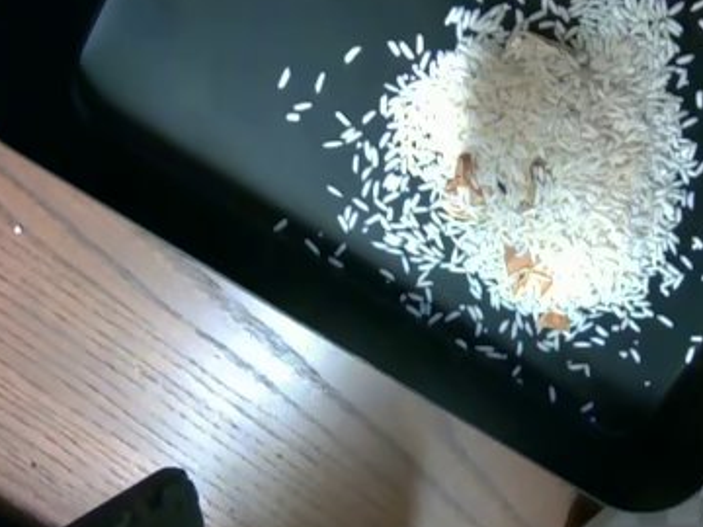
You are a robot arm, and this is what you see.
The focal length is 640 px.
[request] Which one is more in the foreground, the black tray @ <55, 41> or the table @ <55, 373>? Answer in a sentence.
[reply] Between the black tray @ <55, 41> and the table @ <55, 373>, the one closer to the camera is the black tray.
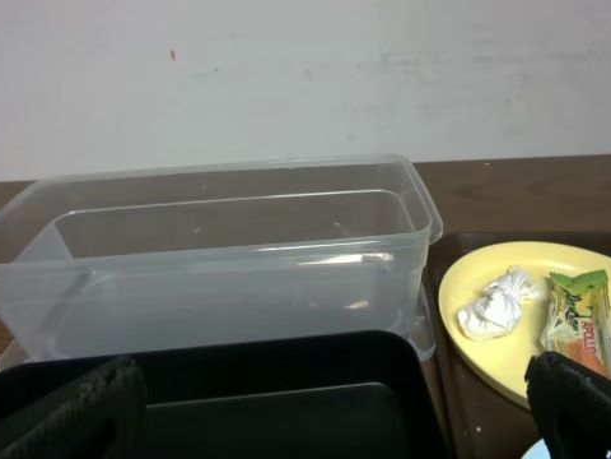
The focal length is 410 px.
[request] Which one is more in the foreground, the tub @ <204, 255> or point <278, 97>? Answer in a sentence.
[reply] Between the tub @ <204, 255> and point <278, 97>, the one closer to the camera is the tub @ <204, 255>.
